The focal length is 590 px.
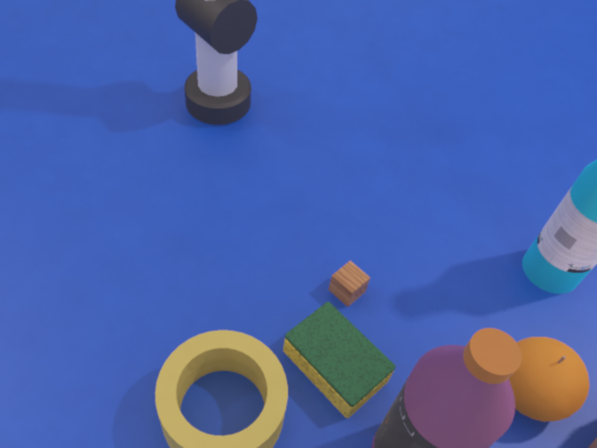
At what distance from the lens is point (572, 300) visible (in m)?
0.635

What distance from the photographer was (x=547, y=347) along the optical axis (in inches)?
20.60

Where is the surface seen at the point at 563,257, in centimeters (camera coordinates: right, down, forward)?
(25.9, 3.3, 59.5)

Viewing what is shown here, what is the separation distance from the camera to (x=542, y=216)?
702 mm

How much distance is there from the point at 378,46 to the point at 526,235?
1.195 ft

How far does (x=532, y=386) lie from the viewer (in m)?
0.509

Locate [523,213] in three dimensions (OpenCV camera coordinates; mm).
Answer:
(260, -12, 702)

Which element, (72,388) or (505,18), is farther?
(505,18)

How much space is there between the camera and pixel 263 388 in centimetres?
52.0

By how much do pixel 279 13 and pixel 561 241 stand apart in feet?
1.805

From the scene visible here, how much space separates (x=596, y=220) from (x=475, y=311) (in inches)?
5.67

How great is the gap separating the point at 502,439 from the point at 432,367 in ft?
0.640

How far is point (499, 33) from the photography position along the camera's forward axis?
3.032 feet

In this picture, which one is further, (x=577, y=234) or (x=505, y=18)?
(x=505, y=18)

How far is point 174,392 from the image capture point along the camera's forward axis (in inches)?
19.03

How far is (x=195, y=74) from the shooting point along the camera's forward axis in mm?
754

